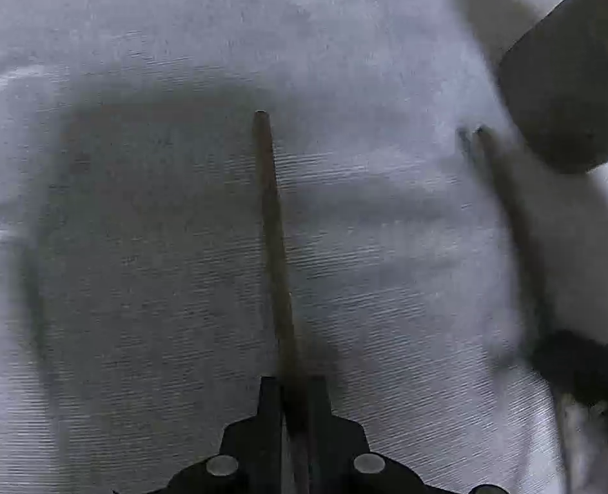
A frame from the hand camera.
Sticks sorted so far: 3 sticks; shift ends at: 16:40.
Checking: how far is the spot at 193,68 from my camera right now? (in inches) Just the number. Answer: 4.9
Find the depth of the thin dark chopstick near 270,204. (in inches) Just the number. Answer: 4.8
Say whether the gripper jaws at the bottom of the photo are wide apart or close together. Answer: The jaws are close together, around the lower end of the thin stick.
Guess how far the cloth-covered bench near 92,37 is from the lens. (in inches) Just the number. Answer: 4.7
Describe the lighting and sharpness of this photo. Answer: The photo is dim and somewhat blurry, with soft shadows and muted colours.
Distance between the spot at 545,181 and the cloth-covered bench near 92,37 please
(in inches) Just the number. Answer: 7.5
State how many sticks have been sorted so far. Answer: So far, 3 sticks have been sorted.
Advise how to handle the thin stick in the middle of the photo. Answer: Grip it gently but firmly and avoid sideways force, since something so slender could snap or slip.
